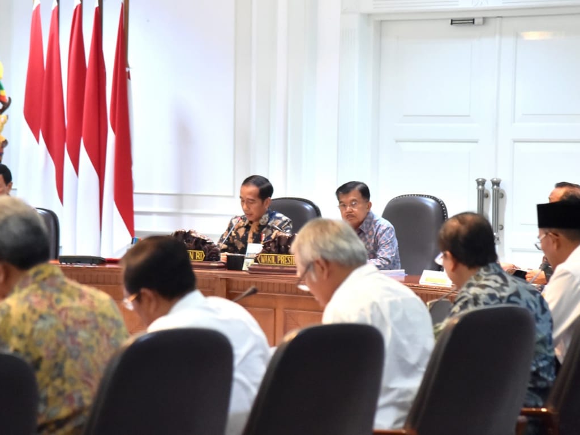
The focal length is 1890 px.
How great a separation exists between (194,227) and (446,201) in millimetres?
1704

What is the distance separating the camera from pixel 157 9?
1262 cm

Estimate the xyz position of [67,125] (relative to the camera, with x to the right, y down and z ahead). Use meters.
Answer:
(-1.42, -0.59, 12.02)

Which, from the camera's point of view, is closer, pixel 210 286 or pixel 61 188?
pixel 210 286

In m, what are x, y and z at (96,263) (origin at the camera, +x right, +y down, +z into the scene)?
(-0.90, 0.22, 8.76)

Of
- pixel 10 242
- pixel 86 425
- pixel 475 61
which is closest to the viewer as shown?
pixel 86 425

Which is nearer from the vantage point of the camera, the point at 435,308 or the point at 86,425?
the point at 86,425

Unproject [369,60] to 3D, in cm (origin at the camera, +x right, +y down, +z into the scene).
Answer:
(50, -100, 1202)

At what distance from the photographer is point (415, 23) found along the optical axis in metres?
11.9

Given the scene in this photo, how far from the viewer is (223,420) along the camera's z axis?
142 inches

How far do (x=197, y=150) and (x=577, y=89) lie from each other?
8.72 ft

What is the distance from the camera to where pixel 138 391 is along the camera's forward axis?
324 centimetres

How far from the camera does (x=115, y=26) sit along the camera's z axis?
12743 millimetres

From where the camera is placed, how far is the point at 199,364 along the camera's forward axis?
3.36 meters

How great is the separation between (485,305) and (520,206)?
264 inches

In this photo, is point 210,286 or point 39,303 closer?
point 39,303

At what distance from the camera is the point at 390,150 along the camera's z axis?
1218cm

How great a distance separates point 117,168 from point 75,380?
8.31 m

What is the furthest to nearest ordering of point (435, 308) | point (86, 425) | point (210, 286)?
point (210, 286)
point (435, 308)
point (86, 425)

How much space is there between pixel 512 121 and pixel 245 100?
5.87 feet

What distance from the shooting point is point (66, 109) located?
1206cm

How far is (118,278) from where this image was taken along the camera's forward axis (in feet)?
28.2

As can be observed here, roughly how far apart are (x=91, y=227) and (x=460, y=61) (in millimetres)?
2537
